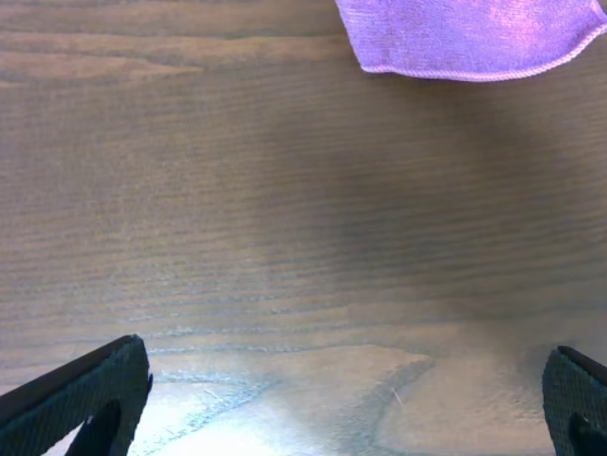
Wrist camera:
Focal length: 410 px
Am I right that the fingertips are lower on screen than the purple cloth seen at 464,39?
Yes
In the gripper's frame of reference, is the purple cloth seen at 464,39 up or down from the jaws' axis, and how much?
Up by 7.1 cm
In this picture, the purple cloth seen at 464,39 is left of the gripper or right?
Right
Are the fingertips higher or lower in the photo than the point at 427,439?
Higher
